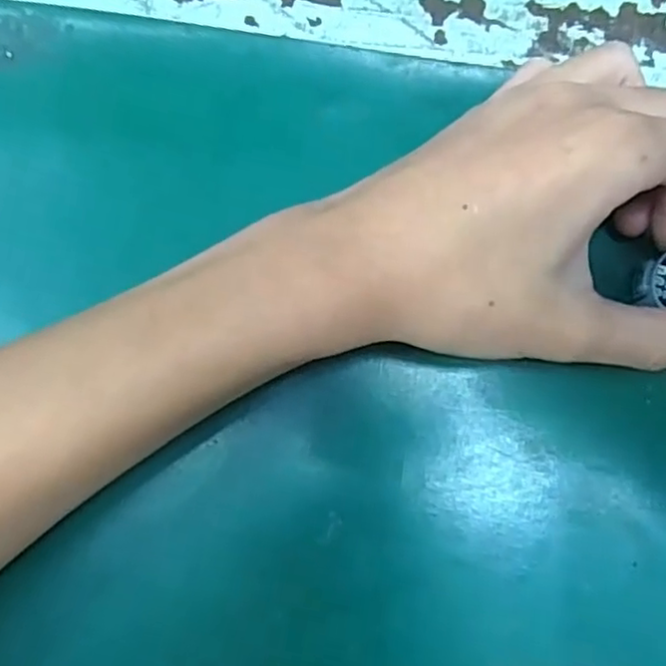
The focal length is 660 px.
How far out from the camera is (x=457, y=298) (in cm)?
18.2

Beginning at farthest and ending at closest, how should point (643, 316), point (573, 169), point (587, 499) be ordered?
point (587, 499) > point (643, 316) > point (573, 169)

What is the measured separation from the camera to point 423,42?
9.52 inches

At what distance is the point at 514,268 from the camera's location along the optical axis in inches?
7.21

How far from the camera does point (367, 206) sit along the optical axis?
7.42 inches

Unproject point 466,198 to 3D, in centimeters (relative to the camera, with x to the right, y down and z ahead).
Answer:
(3.7, -3.8, 18.0)

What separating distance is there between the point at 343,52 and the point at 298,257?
105 mm

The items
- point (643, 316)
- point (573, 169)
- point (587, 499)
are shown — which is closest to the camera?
point (573, 169)

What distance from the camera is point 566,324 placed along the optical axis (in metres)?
0.19

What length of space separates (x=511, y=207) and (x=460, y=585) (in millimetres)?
124

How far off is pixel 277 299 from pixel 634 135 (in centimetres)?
10.8

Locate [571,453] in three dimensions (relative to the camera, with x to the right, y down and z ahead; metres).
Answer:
(0.079, 0.038, 0.224)

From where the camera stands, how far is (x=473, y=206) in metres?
0.18

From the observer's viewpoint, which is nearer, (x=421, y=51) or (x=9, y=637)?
(x=9, y=637)

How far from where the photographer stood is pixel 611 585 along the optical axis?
8.56 inches

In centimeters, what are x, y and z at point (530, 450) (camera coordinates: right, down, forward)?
(6.6, 3.8, 22.5)

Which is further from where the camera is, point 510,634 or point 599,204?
point 510,634

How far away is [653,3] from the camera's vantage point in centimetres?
24.2

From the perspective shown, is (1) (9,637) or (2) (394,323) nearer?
(2) (394,323)

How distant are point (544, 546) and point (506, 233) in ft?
0.35

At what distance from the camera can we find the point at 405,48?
0.24 meters

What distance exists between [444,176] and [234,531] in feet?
0.42

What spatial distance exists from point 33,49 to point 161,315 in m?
0.14
